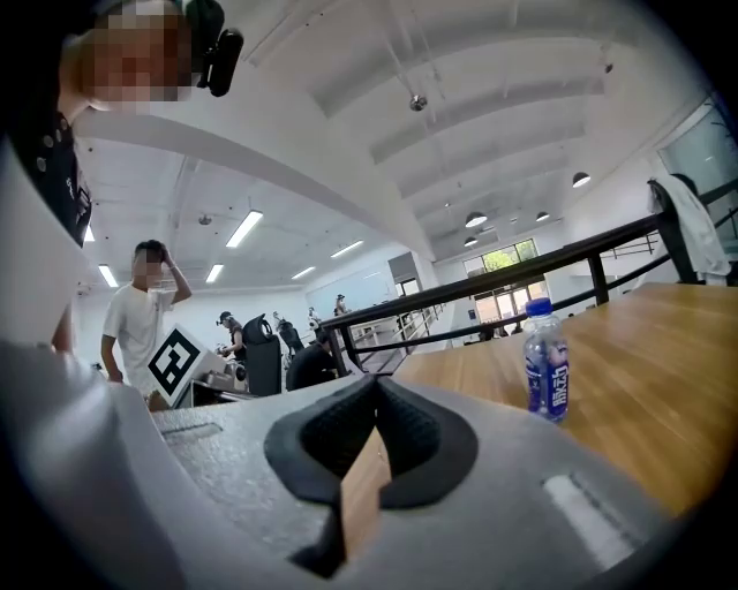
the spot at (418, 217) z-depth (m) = 5.39
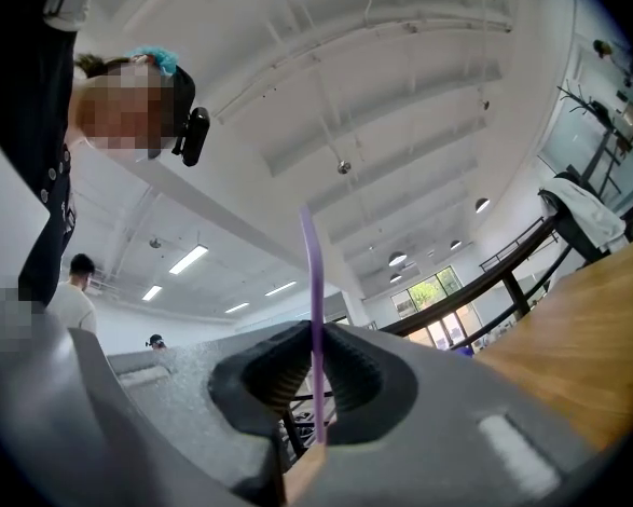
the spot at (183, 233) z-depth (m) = 3.09
